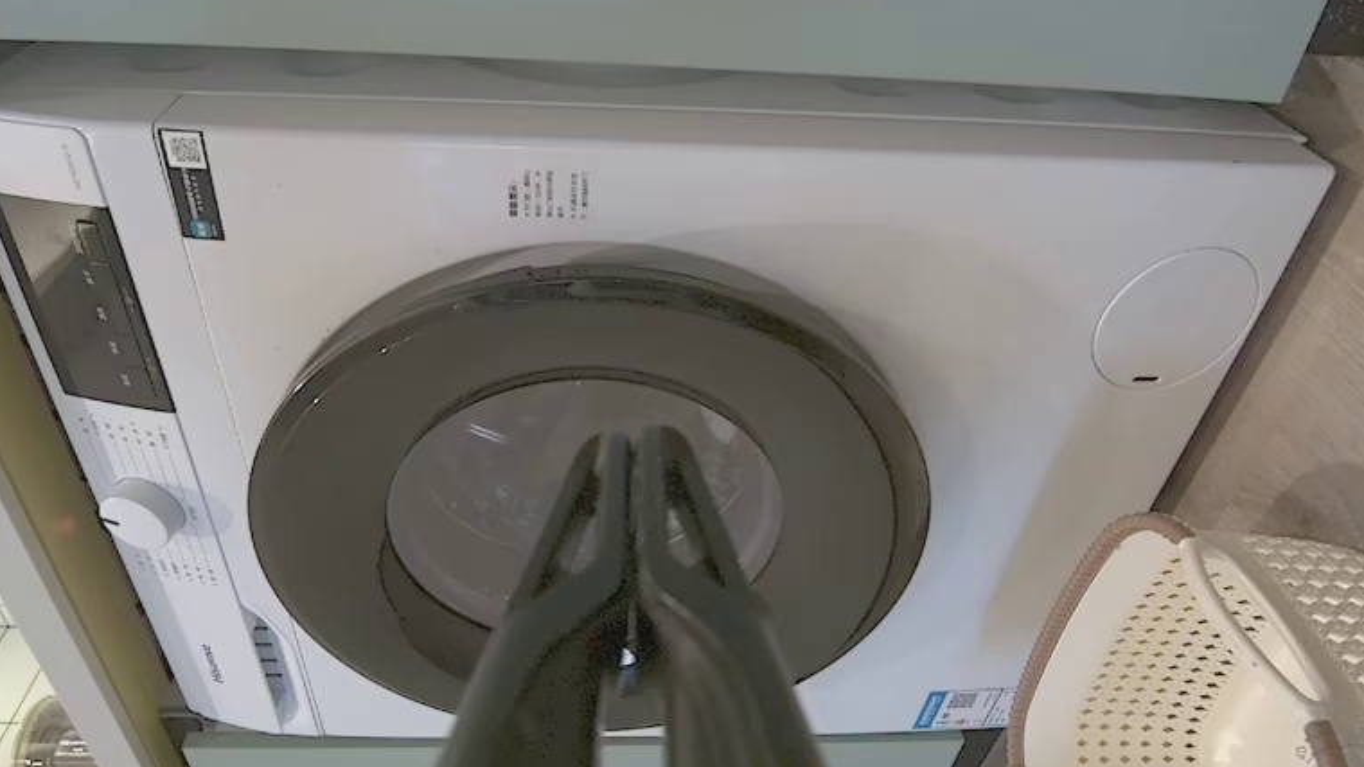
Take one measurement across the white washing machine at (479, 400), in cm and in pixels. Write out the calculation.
True size ≈ 84.0 cm
Endpoints: (48, 385), (1196, 425)
Apparent size = √((1196 - 48)² + (425 - 385)²) = 1149 px
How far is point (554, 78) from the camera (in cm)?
50.6
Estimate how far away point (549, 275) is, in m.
0.512
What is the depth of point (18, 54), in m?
0.541
